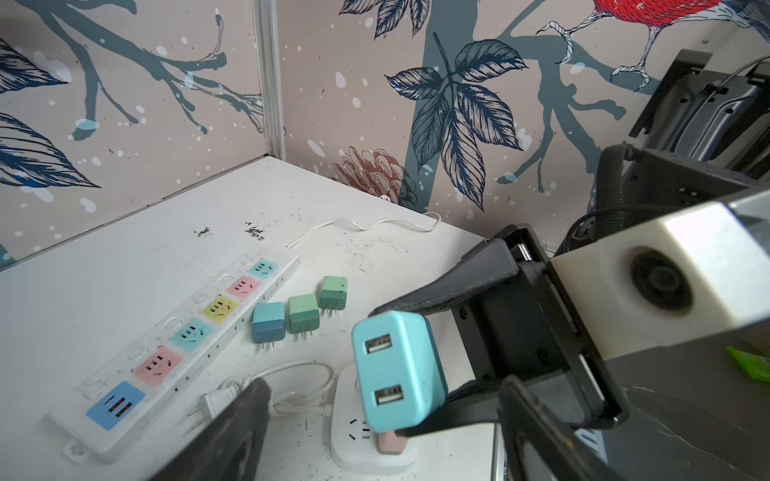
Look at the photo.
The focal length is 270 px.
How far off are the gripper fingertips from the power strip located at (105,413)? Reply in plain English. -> Around 33.8 cm to the power strip located at (105,413).
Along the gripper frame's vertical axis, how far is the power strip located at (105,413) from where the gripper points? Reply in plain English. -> The TCP, moving up or down in the gripper's own frame to center on the power strip located at (105,413), needs to go 17.6 cm down.
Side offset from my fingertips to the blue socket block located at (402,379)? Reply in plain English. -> Just about 0.8 cm right.
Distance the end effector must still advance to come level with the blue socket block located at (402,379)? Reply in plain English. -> It's 0.9 cm.
